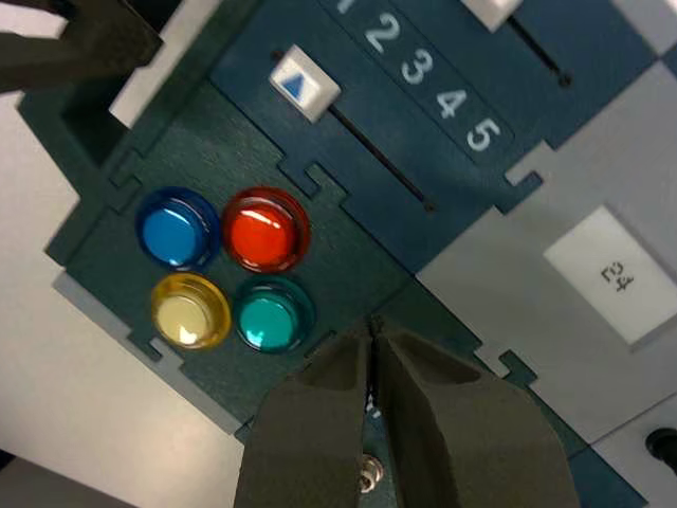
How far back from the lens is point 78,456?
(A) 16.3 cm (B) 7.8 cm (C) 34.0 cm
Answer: (C) 34.0 cm
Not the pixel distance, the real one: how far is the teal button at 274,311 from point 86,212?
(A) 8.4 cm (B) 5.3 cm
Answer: (A) 8.4 cm
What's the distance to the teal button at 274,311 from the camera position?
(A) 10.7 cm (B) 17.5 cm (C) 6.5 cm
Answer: (B) 17.5 cm
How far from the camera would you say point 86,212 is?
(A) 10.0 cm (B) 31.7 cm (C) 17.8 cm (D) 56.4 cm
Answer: (C) 17.8 cm
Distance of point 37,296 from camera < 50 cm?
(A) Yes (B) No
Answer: (A) Yes
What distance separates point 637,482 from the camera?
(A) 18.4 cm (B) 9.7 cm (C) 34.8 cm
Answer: (A) 18.4 cm
